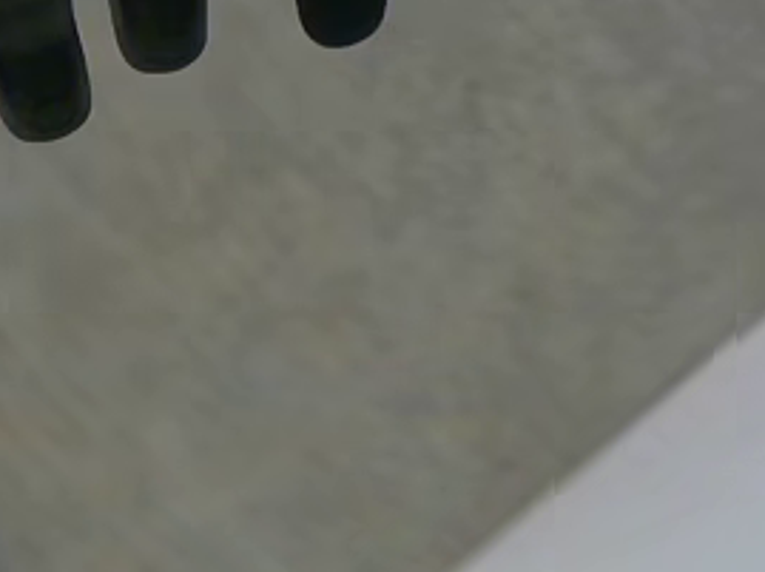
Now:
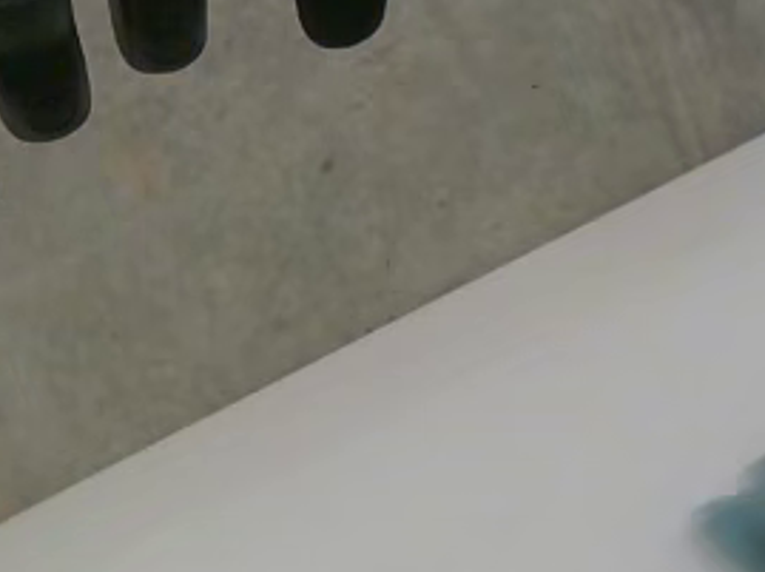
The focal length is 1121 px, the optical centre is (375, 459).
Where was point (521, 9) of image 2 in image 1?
[685, 96]
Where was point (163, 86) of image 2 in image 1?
[350, 261]
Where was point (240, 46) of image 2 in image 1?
[414, 203]
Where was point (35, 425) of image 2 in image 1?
out of view
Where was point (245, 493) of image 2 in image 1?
out of view
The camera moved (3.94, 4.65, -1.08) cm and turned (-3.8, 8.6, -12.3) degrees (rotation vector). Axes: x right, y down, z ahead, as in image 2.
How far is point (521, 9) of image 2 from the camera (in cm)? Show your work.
Same point in image 1: (685, 96)
Lens distortion: small
Without the rotation = (685, 96) rotated by (3.8, -8.6, 12.3) degrees = (592, 83)
Disparity in y = 83 - 9 = 74 px
Pixels from centre = 83 - 459 = -376 px
Depth = (focal length × move down - pixels from centre × move ahead) / disparity = (1121 × 4.65 - (-376) × (-1.08)) / 74 = (5212.65 - 406.08) / 74 = 4806.57 / 74 = 65.0 cm
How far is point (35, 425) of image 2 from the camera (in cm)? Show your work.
Same point in image 1: out of view, so can't triangulate
Depth by eye ≈ 66.4 cm
